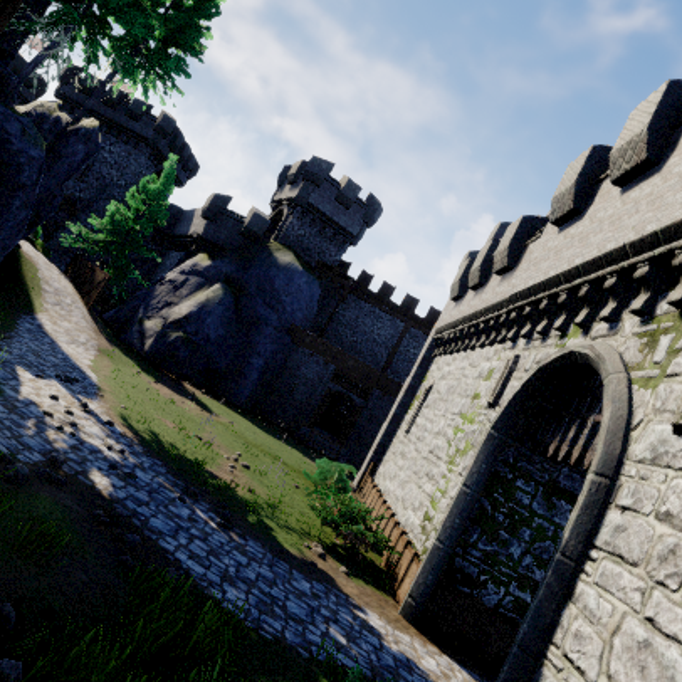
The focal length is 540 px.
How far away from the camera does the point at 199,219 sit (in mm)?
38929

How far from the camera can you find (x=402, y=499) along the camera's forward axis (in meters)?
18.5

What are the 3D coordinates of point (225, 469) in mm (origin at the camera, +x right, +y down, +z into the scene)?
(-3480, 3746, 16220)

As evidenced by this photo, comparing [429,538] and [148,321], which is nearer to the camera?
[429,538]

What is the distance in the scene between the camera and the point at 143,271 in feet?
147

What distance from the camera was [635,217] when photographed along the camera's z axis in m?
10.4

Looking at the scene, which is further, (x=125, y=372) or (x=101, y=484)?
(x=125, y=372)

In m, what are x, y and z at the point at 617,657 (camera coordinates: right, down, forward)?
(2.96, 3.39, 6.49)

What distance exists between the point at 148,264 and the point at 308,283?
17.9 metres

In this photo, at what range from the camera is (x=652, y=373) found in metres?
8.42

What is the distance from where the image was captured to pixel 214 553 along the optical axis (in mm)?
9929

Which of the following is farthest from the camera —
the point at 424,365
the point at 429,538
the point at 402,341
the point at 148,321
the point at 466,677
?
the point at 402,341

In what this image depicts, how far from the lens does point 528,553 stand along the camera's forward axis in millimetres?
13036

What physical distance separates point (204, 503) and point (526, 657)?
7.07 m

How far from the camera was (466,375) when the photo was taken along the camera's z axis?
18660mm

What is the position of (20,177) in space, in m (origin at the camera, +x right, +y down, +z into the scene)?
(-10.22, -5.22, 15.93)

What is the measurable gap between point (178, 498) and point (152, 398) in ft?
30.8

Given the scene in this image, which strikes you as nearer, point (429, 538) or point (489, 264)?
point (429, 538)

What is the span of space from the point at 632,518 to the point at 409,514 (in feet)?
33.2

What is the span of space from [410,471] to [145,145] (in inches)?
1546

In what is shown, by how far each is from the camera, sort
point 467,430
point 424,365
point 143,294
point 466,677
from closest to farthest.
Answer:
point 466,677 → point 467,430 → point 424,365 → point 143,294

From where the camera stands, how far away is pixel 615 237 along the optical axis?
10814 mm

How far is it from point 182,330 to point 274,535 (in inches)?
765
